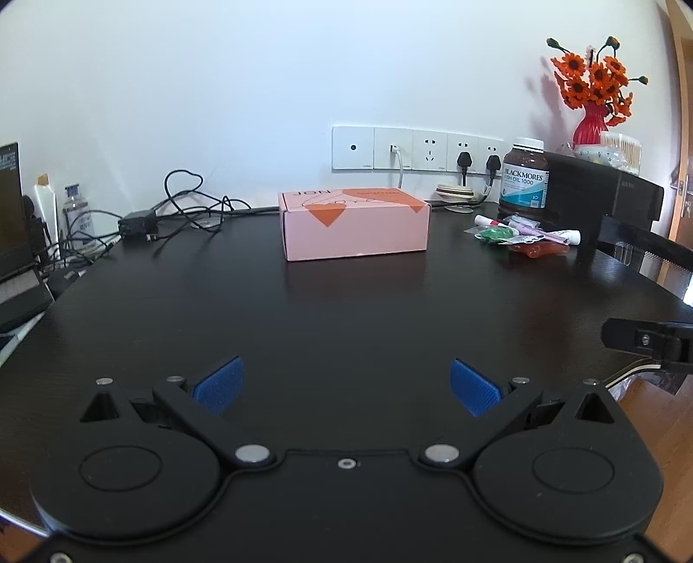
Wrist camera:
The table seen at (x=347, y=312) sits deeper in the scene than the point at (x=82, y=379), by 0.097 metres.
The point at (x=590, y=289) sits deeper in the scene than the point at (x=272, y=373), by 0.106 metres.
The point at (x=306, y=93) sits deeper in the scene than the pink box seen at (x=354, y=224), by 0.200 metres.
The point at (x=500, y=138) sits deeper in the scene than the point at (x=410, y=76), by 0.093 metres.
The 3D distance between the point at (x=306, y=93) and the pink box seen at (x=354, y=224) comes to 0.378 metres.
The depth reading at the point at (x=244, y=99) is 0.536 metres.
